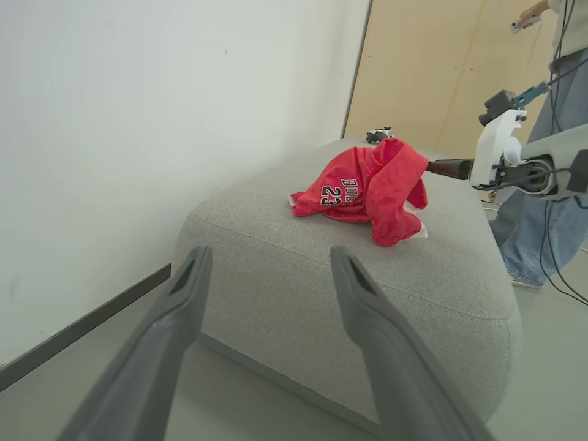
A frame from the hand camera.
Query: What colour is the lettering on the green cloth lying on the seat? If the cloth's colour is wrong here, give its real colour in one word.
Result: Red
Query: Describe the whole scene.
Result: A grey cushioned seat stands against a white wall on a grey floor, with a bunched-up red garment with dark lettering on top. On the right, a white device with cables reaches towards the garment, and someone in blue jeans is partly visible behind it. Two blurry gripper fingers fill the lower part of the view.
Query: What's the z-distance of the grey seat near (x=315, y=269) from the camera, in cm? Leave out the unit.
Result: 44.4
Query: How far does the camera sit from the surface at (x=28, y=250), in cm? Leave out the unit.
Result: 49.7
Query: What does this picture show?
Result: A crumpled piece of red clothing lies on a grey upholstered seat beside a white wall, with a handheld gripper device reaching in from the right.
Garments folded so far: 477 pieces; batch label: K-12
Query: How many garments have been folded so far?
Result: So far, 477 pieces have been folded.
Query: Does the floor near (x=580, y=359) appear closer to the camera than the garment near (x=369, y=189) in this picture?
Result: no
